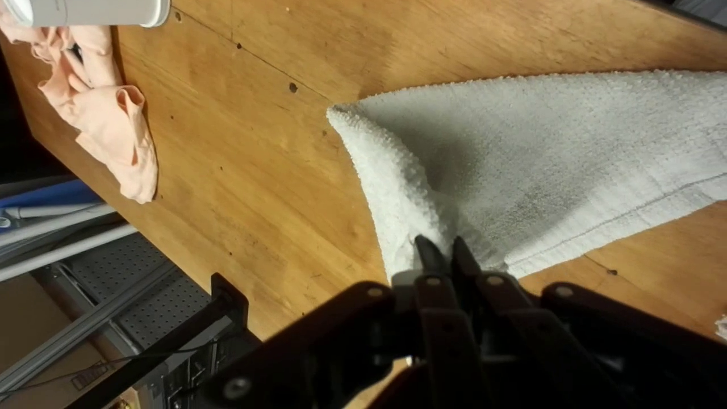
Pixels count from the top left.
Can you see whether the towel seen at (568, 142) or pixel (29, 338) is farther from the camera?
pixel (29, 338)
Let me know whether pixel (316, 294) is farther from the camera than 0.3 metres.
Yes
